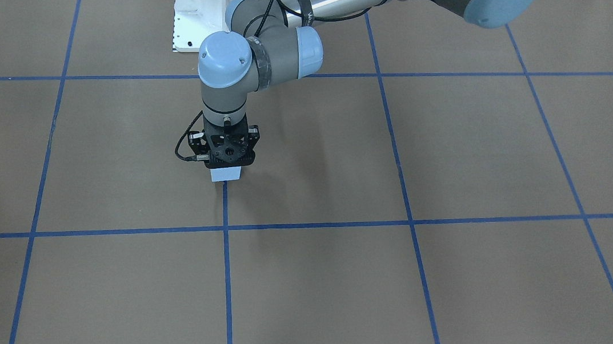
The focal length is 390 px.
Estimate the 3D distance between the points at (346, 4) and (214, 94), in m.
0.319
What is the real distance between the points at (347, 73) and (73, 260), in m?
0.782
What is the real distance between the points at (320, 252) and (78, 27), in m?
0.843
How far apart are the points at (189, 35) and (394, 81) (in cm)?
54.5
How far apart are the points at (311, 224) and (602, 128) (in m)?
0.795
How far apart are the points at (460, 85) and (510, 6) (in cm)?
38.2
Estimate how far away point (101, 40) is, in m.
1.021
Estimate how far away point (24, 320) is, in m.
0.745
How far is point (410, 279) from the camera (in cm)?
81.0
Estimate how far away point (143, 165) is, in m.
0.883
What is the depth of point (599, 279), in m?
0.823
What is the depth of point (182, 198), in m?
0.855
